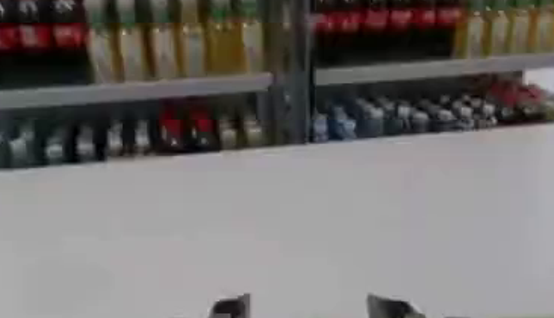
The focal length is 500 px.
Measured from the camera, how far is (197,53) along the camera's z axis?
4.102 ft

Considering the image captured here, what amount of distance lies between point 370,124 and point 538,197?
0.941 meters

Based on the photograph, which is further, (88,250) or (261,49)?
(261,49)

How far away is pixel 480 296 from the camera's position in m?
0.342

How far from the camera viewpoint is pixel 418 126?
1.439 metres

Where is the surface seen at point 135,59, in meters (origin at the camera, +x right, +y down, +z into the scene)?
(-0.340, -0.237, 1.217)

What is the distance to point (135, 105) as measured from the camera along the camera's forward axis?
146.5 cm

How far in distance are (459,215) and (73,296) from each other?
1.077 feet

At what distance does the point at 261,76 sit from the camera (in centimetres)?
127.8

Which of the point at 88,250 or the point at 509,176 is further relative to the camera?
the point at 509,176

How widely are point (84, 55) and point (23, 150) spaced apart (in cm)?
27.6

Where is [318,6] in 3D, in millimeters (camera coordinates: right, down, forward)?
(106, -385, 1291)

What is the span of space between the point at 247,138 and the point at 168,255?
0.966 meters

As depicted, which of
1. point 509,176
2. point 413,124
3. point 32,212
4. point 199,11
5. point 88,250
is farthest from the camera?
point 413,124

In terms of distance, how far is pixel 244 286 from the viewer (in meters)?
0.357

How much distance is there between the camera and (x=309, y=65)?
4.038ft

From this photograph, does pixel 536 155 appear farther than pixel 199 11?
No

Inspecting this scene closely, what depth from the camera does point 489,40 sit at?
1418 mm

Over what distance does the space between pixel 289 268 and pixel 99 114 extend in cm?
121.9

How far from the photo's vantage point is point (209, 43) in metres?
1.263

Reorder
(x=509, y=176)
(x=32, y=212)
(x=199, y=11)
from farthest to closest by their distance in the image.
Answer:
(x=199, y=11) → (x=509, y=176) → (x=32, y=212)

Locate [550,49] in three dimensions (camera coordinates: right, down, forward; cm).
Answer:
(80.2, -32.1, 147.1)

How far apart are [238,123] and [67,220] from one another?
1016 mm
